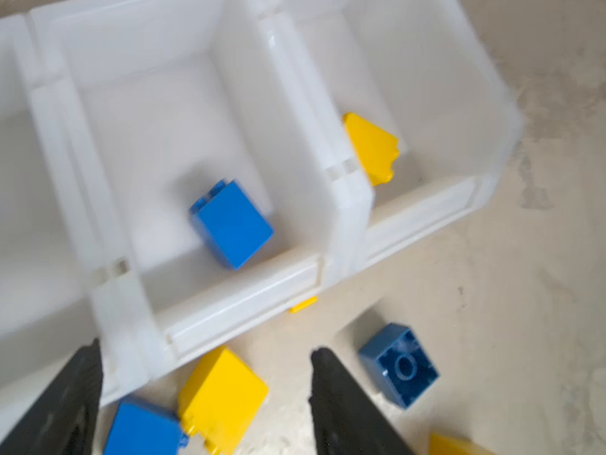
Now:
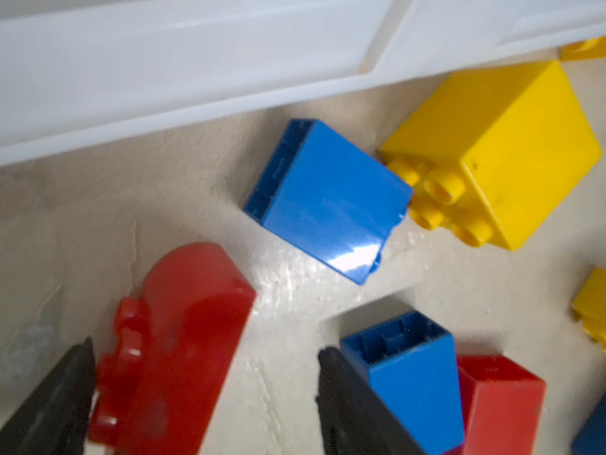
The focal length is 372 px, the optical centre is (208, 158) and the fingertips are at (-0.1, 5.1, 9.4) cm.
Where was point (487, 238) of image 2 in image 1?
[216, 452]
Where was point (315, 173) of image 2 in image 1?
[127, 435]
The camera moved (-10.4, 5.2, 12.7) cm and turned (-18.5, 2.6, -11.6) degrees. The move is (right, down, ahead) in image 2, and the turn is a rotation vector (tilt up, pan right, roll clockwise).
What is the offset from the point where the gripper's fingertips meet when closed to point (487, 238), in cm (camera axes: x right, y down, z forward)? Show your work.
In image 1: (216, 452)
Lens distortion: small
With the camera's turn undone = (216, 452) rotated by (18.5, -2.6, 11.6) degrees = (160, 288)
Shift in x = 160 - 487 = -327 px
Pixels from centre = 160 - 208 = -48 px
Depth = (focal length · move right - pixels from centre · move ahead) / shift = (372 · (-10.4) - (-48) · 12.7) / (-327) = (-3868.8 - (-609.6)) / (-327) = -3259.2 / (-327) = 10.0 cm
Right of the camera = (x - centre x) · depth / focal length = (487 - 208) · 10.0 / 372 = 7.5 cm
Down from the camera = (y - centre y) · depth / focal length = (238 - 158) · 10.0 / 372 = 2.2 cm
Offset = (right, down, depth) - fingertips = (7.5, 2.2, 10.0) - (-0.1, 5.1, 9.4) = (7.6, -2.9, 0.6) cm
If I closed now, would that point be between the fingertips? no
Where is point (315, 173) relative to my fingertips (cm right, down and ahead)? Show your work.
In image 1: (127, 435)
Lens distortion: small
With the camera's turn undone = (127, 435) rotated by (18.5, -2.6, 11.6) degrees = (87, 264)
Shift in x = 87 - 315 = -228 px
Pixels from centre = 87 - 208 = -121 px
Depth = (focal length · move right - pixels from centre · move ahead) / shift = (372 · (-10.4) - (-121) · 12.7) / (-228) = (-3868.8 - (-1536.7)) / (-228) = -2332.1 / (-228) = 10.2 cm
Right of the camera = (x - centre x) · depth / focal length = (315 - 208) · 10.2 / 372 = 2.9 cm
Down from the camera = (y - centre y) · depth / focal length = (173 - 158) · 10.2 / 372 = 0.4 cm
Offset = (right, down, depth) - fingertips = (2.9, 0.4, 10.2) - (-0.1, 5.1, 9.4) = (3.0, -4.7, 0.8) cm
If I closed now, would that point be between the fingertips? no
